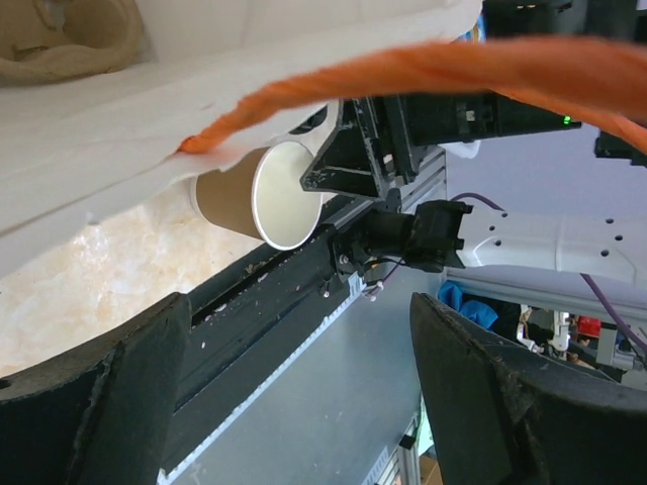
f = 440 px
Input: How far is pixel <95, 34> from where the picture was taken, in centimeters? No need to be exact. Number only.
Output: 26
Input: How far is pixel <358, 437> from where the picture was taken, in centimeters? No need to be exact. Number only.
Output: 71
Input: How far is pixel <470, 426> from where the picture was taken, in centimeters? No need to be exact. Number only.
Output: 10
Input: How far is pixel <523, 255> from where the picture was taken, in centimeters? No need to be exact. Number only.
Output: 50
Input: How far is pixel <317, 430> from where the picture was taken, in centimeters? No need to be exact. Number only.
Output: 61
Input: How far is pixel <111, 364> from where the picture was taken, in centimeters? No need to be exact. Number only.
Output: 8
